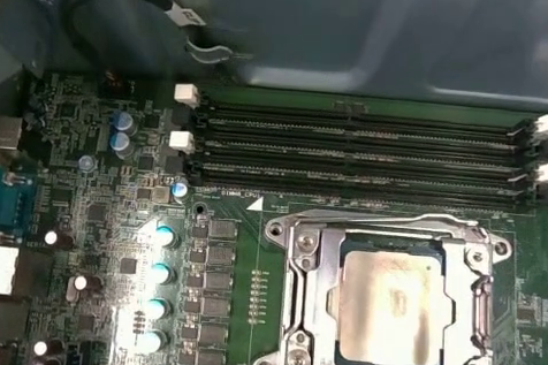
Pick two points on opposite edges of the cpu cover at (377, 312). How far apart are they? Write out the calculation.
Real size ≈ 8.2 cm
Endpoints: (282, 312), (489, 312)
Size in pixels = 489 − 282 = 207 px
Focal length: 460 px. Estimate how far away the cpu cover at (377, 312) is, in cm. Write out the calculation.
Depth = focal length × real size / size in pixels = 460 × 8.2 / 207 = 18.2 cm
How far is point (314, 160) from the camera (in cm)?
19.1
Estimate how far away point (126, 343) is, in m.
0.181
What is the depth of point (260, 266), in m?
0.187
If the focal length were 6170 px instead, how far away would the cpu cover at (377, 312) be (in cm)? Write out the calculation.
Depth = focal length × real size / size in pixels = 6170 × 8.2 / 207 = 244.4 cm
